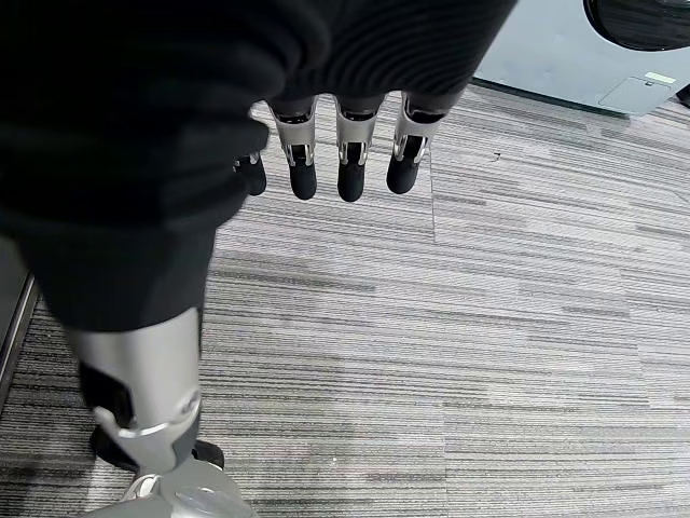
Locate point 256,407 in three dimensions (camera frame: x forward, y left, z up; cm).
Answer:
(51.7, 11.0, -20.1)

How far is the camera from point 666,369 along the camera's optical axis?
68.7 cm

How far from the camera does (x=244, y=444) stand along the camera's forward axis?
498mm

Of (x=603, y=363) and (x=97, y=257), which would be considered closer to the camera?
(x=97, y=257)

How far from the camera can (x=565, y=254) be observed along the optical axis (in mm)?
724

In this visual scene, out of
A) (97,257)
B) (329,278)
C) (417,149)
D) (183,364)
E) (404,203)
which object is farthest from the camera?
(404,203)

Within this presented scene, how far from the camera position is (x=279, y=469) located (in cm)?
49.7

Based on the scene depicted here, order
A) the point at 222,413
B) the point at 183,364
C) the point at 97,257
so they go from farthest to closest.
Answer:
the point at 222,413, the point at 183,364, the point at 97,257

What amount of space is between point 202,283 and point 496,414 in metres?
0.657

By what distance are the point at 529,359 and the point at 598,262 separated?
29.6 cm

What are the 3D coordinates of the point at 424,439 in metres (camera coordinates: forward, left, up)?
(0.553, -0.156, -0.268)

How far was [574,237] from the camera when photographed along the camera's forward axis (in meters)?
0.741

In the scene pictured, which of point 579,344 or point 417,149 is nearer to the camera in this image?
point 417,149

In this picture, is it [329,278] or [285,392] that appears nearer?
[285,392]

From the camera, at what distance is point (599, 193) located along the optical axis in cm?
79.5

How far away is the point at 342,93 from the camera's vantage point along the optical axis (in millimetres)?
92

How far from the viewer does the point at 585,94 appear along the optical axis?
2.679ft

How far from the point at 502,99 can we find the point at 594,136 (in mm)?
259

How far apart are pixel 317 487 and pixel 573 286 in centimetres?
62.9

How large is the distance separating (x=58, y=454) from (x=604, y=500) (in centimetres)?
86.2

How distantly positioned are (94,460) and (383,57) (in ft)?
1.917

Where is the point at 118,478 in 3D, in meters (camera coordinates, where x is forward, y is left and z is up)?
(0.455, 0.282, -0.273)

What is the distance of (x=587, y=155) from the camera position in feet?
2.702
